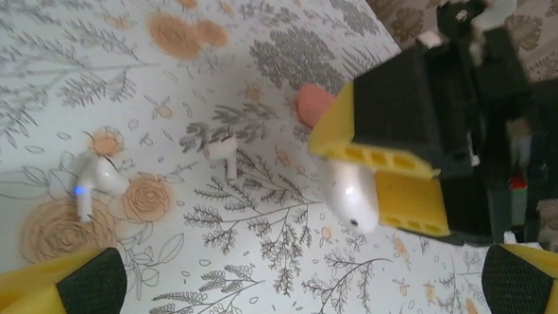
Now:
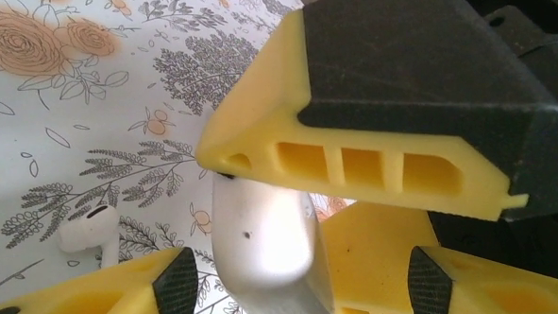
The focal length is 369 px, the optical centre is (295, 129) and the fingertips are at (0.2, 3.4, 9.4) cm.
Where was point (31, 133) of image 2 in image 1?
[186, 92]
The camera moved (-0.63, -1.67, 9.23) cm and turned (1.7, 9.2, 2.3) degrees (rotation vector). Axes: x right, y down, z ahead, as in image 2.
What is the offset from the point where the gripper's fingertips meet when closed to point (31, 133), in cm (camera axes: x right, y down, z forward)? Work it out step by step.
Match in image 1: (186, 92)
Lens distortion: small
With the camera's turn undone = (186, 92) rotated by (-1.7, -9.2, -2.3) degrees = (117, 107)
Parallax in x = 117 - 31 = 86 px
Pixels from centre = 117 - 295 = -178 px
Depth = (focal length * move right - pixels from centre * move ahead) / parallax = (369 * (-0.63) - (-178) * 9.23) / 86 = (-232.47 - (-1642.94)) / 86 = 1410.47 / 86 = 16.4 cm
Right of the camera: about -11.9 cm
Down from the camera: about 0.2 cm
Offset = (right, down, depth) - fingertips = (-11.9, 0.2, 16.4) - (0.2, 3.4, 9.4) = (-12.1, -3.2, 7.0) cm
Between the fingers? no
